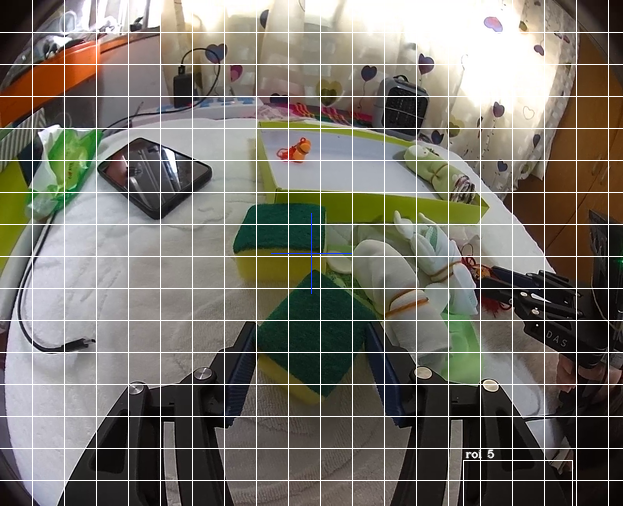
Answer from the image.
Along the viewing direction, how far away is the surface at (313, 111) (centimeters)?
46.8cm
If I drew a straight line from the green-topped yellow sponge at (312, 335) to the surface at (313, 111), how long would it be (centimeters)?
52.4cm
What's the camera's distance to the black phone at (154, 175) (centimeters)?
19.1cm
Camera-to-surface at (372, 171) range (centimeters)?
28.3cm
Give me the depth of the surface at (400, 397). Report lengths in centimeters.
6.8cm
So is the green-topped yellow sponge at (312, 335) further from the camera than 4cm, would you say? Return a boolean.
true
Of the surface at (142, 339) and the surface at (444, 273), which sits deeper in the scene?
the surface at (444, 273)
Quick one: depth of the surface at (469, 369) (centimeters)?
13.0cm
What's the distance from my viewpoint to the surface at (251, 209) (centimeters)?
15.9cm
